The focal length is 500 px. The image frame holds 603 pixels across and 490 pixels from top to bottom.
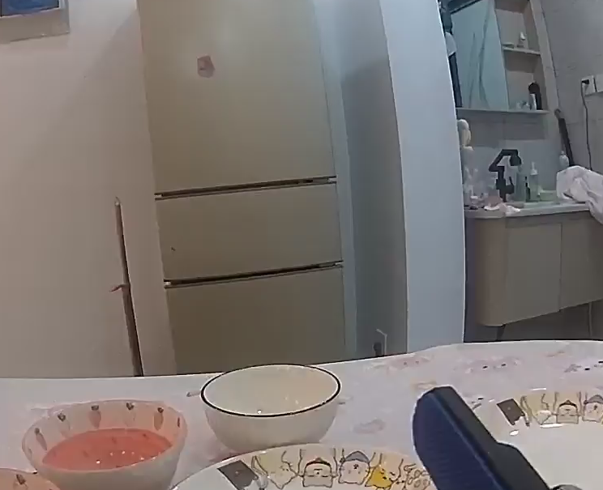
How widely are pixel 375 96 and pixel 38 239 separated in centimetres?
134.1

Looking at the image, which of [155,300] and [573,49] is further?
[573,49]

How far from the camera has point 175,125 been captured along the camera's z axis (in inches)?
51.72

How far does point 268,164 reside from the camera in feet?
4.56

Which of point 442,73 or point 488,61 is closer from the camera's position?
point 442,73

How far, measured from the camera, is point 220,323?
138.9 centimetres

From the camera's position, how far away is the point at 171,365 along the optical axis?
1.68m

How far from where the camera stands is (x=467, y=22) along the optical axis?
2135 mm

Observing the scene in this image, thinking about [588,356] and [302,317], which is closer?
[588,356]

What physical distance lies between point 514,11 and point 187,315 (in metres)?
2.13

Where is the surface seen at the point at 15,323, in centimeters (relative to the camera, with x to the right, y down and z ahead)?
(-108.5, 31.0, 166.9)

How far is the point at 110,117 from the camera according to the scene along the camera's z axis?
5.624ft

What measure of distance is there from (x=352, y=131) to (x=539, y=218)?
808mm

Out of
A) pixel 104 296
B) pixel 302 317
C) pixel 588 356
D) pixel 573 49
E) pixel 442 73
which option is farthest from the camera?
pixel 573 49

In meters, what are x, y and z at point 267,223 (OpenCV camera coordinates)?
(-0.097, -0.059, 1.403)

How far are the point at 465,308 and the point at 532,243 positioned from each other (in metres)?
0.38

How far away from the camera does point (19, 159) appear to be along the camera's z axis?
5.359ft

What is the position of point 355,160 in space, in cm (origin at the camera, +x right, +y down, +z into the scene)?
(21.7, -32.8, 193.7)

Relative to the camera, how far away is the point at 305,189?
4.672 feet

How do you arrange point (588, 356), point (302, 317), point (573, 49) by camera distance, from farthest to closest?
1. point (573, 49)
2. point (302, 317)
3. point (588, 356)

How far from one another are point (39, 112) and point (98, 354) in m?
0.96

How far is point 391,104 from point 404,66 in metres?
0.14

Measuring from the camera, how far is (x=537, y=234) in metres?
1.75
